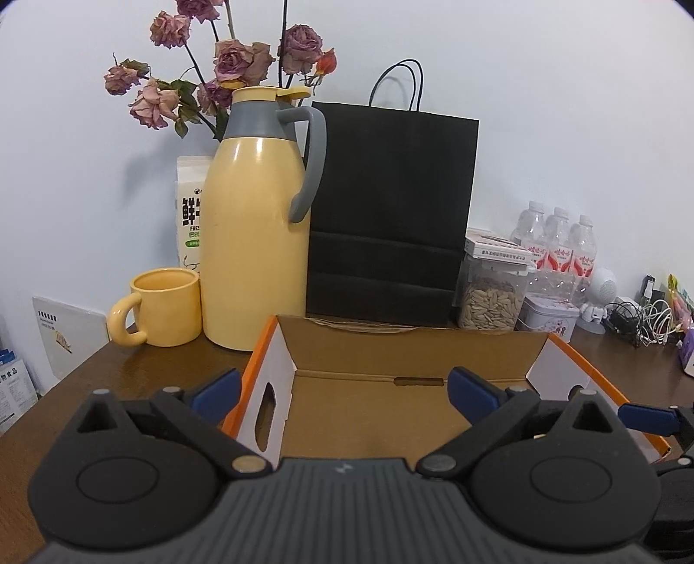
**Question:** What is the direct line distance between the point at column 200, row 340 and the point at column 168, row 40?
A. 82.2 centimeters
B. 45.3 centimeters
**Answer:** B.

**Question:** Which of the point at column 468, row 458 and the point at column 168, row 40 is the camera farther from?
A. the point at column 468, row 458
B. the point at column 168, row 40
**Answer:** B.

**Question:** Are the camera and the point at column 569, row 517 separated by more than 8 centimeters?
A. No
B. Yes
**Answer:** A.

